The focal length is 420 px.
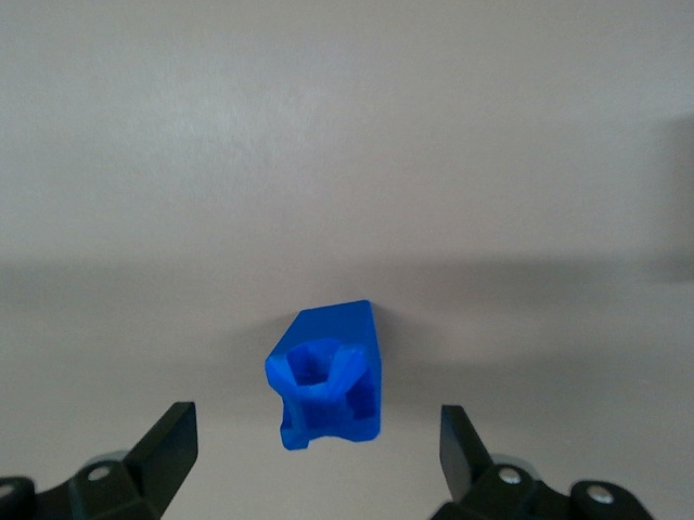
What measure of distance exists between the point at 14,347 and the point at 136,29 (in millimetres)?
227

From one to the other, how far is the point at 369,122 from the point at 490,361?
165 mm

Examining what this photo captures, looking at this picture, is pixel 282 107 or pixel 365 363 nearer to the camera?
pixel 365 363

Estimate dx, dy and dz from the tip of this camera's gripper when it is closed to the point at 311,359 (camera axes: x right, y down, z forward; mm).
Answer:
(-9, -7, 40)

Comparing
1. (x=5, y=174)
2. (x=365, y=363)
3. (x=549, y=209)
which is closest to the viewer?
(x=365, y=363)

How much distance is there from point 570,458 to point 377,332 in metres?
0.151

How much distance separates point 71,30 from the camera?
250 mm

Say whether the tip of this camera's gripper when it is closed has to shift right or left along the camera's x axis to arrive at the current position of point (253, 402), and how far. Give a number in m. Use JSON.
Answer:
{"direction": "left", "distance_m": 0.056}

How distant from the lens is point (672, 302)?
24.9 centimetres

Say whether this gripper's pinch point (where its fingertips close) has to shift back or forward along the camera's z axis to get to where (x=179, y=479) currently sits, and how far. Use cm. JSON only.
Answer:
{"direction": "back", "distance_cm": 3.0}

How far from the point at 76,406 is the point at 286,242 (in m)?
0.192

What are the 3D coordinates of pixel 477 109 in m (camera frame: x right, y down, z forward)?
(0.073, -0.087, 0.240)

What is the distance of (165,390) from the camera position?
28.2cm

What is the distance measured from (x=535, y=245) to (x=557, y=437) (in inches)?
4.99

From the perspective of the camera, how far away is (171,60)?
0.249m

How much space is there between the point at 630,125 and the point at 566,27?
66 mm

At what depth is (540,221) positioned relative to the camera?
247 millimetres

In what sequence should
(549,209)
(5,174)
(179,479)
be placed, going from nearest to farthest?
(179,479) < (549,209) < (5,174)

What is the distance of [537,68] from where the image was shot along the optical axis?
0.234 meters

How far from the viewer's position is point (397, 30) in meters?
0.237

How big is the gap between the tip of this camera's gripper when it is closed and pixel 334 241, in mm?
122

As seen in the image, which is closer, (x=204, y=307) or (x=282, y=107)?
(x=282, y=107)

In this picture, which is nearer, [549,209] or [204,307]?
[549,209]

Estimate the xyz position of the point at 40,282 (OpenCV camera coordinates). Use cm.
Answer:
(-20.8, 1.4, 27.7)

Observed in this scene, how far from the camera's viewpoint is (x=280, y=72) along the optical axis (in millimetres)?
245

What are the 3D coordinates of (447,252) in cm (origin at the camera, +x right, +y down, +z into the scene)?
(5.8, -0.5, 25.4)

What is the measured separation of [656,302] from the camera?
249 mm
